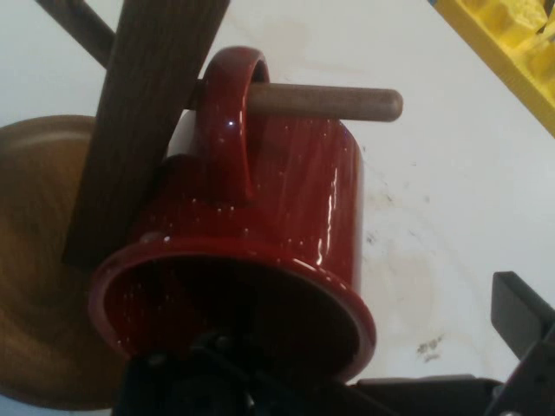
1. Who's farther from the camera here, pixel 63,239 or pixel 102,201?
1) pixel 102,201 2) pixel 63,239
2) pixel 63,239
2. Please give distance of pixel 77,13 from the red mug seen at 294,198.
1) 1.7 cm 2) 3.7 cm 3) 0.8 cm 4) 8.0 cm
4) 8.0 cm
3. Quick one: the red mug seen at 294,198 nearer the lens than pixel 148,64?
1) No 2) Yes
1) No
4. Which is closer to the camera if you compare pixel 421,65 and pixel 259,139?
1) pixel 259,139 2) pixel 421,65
1) pixel 259,139
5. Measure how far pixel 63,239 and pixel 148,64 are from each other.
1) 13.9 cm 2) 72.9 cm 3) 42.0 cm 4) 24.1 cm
1) 13.9 cm
